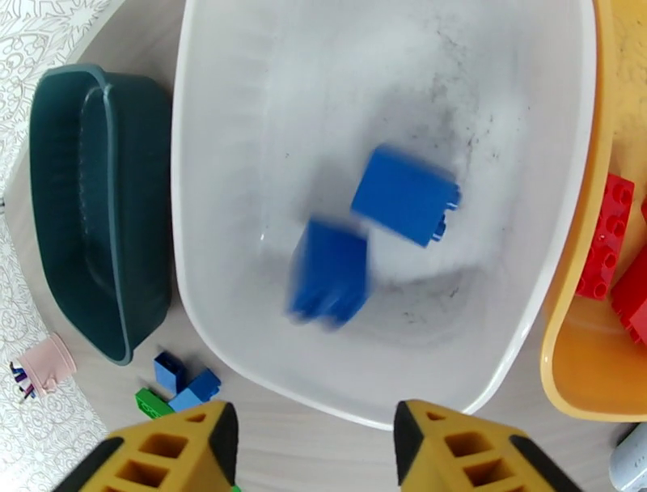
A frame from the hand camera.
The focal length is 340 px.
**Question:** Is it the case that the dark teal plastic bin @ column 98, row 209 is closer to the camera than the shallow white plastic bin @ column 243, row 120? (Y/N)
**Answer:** N.

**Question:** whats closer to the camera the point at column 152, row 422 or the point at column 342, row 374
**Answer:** The point at column 152, row 422.

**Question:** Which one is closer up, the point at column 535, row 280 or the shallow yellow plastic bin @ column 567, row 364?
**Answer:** The point at column 535, row 280.

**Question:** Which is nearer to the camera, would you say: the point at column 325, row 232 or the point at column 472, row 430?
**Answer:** The point at column 472, row 430.

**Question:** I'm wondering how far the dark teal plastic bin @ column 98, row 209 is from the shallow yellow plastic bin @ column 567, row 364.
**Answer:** 15.2 inches.

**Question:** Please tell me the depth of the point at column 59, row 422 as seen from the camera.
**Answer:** 21.0 inches.

